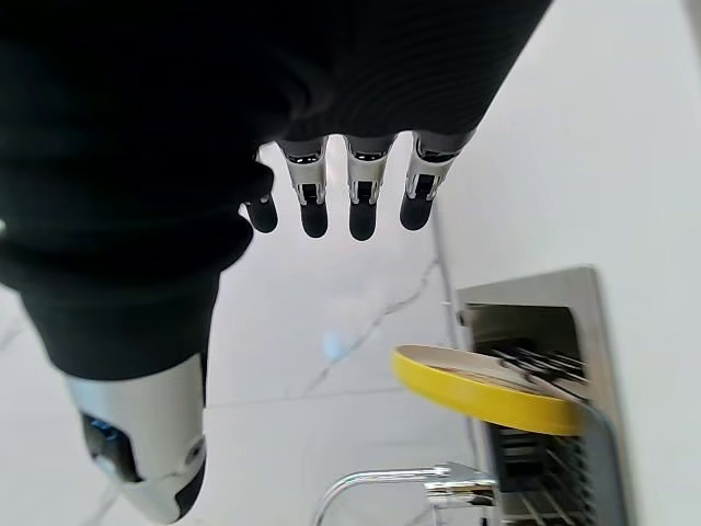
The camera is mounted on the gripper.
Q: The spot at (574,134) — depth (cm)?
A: 22.8
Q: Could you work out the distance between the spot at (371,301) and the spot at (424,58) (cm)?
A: 64.1
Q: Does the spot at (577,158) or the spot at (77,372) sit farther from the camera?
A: spot at (577,158)
